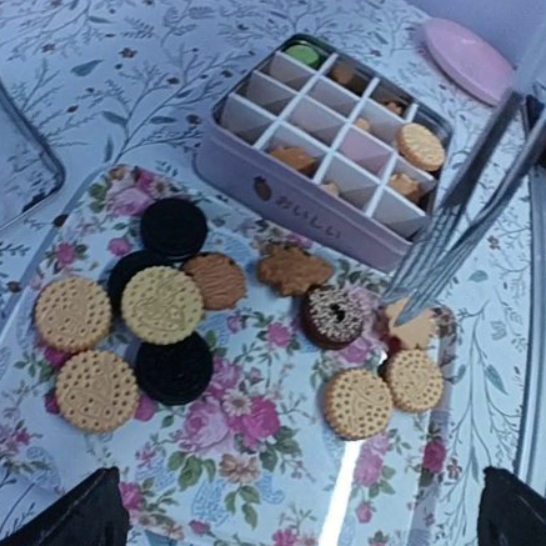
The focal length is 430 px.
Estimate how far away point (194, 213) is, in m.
0.28
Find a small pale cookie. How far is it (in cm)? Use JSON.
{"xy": [357, 405], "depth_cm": 26.6}
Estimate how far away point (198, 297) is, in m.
0.25
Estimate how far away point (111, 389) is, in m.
0.21
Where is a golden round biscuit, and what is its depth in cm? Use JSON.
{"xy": [74, 309], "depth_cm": 22.6}
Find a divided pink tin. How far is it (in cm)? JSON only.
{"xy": [287, 103], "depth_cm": 32.8}
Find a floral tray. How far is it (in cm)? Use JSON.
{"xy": [241, 471], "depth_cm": 23.3}
